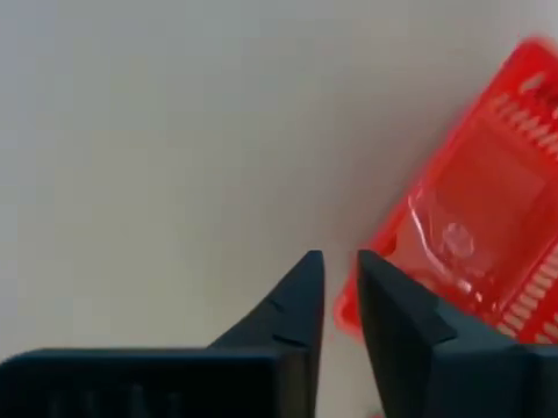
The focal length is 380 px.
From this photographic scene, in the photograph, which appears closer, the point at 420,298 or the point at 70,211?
the point at 420,298

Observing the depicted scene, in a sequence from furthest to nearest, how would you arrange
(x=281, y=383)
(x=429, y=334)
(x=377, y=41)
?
1. (x=377, y=41)
2. (x=429, y=334)
3. (x=281, y=383)

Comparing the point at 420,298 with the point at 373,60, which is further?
the point at 373,60

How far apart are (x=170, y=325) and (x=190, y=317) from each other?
1.2 cm

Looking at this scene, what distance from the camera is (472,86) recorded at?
20.9 cm

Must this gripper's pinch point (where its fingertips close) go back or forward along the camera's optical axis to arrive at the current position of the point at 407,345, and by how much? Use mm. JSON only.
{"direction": "back", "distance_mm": 39}

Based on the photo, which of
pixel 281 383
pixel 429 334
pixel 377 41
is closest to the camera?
pixel 281 383

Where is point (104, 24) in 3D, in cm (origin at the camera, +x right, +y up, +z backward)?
(-9.6, 10.2, -21.7)

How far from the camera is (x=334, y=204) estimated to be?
0.709ft

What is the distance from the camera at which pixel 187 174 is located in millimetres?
219

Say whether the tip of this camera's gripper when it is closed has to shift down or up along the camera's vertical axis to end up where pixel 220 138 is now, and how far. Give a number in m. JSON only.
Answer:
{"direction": "up", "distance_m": 0.058}

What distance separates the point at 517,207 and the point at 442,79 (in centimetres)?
8.7

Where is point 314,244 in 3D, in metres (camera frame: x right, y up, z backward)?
(0.021, -0.020, -0.218)

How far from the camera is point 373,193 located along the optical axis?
0.215 meters

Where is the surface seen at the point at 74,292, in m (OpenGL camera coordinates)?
(-0.115, -0.047, -0.226)

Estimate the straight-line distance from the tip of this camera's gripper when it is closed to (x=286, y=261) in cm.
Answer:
11.3

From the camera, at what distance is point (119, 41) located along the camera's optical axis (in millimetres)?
217

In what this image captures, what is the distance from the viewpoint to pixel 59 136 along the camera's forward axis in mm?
221

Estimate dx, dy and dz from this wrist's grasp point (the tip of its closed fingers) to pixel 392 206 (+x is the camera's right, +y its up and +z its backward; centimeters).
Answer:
(4.5, 2.0, -10.7)

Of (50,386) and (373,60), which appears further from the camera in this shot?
(373,60)

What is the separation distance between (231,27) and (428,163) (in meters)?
0.135

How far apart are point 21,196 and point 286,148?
0.150m

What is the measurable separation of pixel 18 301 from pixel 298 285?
21.3cm

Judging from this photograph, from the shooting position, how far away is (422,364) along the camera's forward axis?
0.204ft

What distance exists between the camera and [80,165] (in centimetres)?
22.1

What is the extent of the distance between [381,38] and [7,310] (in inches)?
10.33

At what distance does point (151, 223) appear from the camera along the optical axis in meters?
0.221
